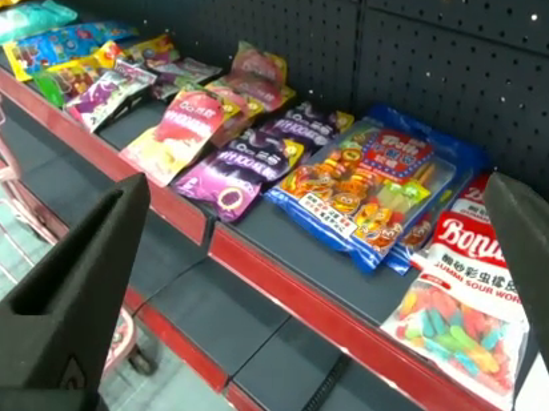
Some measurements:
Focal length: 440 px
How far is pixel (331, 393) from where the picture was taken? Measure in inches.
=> Estimated at 31.5 inches.
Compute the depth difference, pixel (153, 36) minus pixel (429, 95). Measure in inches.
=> The gap is 14.3 inches.
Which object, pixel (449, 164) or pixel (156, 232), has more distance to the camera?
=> Pixel (156, 232) is further away.
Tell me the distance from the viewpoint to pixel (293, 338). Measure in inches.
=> Approximately 34.4 inches.
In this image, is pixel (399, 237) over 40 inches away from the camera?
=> no
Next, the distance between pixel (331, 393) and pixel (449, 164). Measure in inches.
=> Estimated: 19.0 inches.
